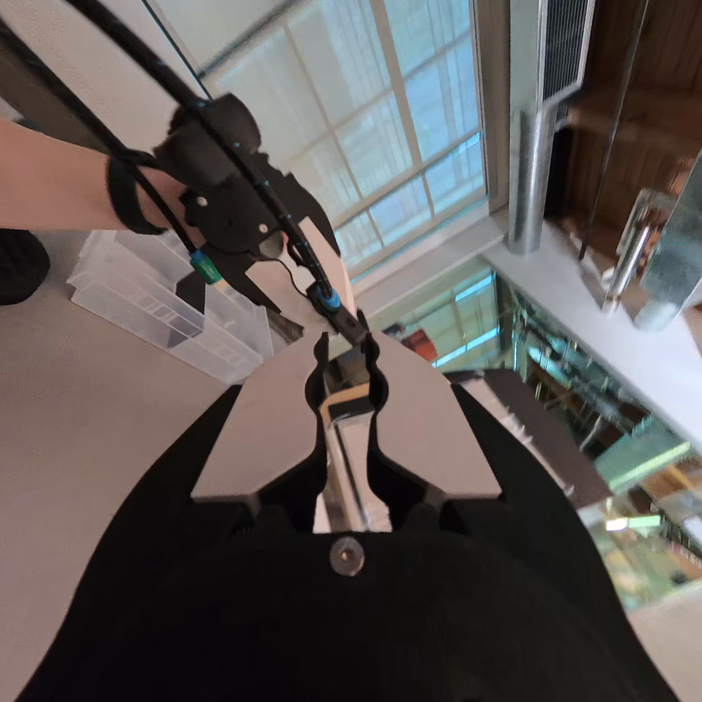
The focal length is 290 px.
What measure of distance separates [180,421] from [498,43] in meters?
3.518

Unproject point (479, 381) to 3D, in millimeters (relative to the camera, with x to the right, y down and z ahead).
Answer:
(244, 57, 560)

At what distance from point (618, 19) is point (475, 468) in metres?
3.516

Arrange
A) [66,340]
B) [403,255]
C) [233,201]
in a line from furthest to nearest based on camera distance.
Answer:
[403,255], [66,340], [233,201]

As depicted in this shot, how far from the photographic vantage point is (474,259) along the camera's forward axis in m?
3.628

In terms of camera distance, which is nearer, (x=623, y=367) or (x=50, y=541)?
(x=50, y=541)

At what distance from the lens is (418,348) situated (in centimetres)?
439.8

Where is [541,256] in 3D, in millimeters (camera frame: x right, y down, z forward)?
(2033, -1014, 3147)

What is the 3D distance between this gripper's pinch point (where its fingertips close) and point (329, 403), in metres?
0.441

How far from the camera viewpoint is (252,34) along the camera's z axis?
199.5 cm

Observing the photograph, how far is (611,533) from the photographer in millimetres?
4379

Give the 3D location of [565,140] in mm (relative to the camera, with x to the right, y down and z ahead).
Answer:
(2011, -1973, 2757)

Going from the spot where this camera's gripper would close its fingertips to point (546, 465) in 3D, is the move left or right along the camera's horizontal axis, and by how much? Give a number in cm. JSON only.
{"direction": "right", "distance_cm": 30.7}

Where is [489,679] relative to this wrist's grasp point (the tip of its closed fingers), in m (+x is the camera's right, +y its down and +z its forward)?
(0.019, 0.050, -0.107)

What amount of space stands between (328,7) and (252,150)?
2.936 meters

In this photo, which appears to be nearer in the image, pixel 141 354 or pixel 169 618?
pixel 169 618

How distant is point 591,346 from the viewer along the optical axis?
2530 millimetres

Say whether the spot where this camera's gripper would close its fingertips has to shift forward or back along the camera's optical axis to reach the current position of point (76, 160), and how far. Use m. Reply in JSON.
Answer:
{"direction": "forward", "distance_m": 0.091}

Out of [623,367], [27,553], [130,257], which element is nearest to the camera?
[27,553]

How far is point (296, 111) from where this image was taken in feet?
7.776

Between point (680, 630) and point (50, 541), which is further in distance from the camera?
point (680, 630)

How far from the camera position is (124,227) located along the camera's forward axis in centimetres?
26.5

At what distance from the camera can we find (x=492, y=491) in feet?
0.210

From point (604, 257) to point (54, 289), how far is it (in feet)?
12.603

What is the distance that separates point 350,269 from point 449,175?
1.456m

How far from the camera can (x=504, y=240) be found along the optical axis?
342.7 cm

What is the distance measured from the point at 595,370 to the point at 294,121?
3.837 metres
